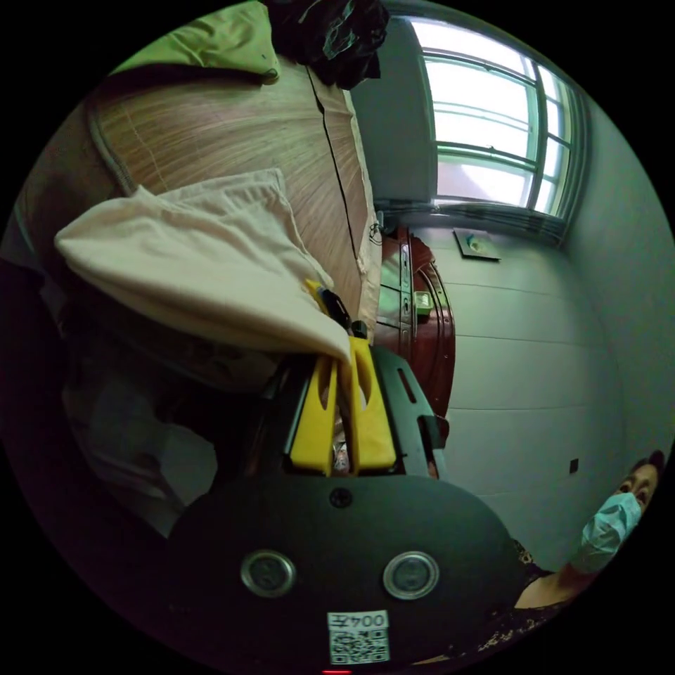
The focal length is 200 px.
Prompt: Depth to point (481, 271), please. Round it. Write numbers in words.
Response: Seven feet

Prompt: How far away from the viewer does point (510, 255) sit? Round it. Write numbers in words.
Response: Seven feet

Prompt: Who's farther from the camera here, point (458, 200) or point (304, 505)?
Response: Point (458, 200)

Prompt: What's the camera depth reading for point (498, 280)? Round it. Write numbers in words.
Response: Seven feet

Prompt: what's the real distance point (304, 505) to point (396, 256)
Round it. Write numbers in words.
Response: Eight feet

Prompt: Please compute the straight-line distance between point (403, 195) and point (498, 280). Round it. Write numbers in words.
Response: Six feet

